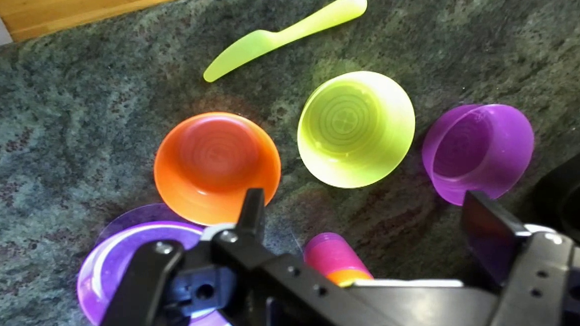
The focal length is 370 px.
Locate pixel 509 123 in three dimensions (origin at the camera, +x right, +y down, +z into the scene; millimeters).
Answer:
(243, -44, 402)

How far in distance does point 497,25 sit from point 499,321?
0.404 meters

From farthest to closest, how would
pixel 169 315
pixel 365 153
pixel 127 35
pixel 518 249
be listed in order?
pixel 365 153 > pixel 127 35 > pixel 518 249 > pixel 169 315

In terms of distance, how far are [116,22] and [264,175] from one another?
0.652 feet

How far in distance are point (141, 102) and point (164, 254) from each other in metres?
0.293

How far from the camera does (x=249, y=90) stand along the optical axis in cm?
37.3

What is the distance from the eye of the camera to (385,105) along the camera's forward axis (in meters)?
0.393

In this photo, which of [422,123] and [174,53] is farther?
[422,123]

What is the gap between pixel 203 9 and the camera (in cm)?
33.8

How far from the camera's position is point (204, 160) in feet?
1.284

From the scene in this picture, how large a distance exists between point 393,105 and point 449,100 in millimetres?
77

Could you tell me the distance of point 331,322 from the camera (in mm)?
72

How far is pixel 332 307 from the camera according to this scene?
7.7 centimetres

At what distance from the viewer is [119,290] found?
0.296ft

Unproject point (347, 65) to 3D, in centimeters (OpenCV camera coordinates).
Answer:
(6.0, -10.1, 37.9)

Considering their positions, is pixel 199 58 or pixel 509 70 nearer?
pixel 199 58

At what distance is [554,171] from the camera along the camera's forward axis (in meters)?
0.472

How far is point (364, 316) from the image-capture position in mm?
73

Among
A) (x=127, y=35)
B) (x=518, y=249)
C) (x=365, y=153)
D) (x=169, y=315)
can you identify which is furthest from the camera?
(x=365, y=153)

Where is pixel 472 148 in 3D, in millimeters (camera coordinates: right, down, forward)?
(222, -18, 443)

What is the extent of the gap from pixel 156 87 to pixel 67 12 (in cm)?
100.4

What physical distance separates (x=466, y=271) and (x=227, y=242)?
514 millimetres

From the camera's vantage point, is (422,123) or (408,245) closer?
(422,123)
